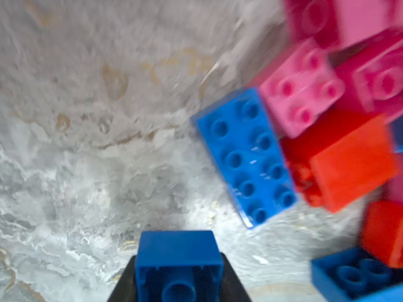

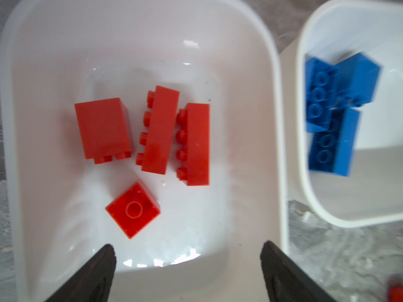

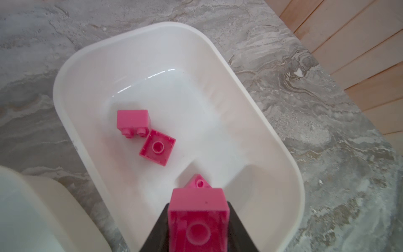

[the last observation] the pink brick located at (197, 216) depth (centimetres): 8
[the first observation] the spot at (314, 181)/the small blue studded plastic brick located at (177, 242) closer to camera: small blue studded plastic brick located at (177, 242)
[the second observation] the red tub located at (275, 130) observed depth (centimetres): 12
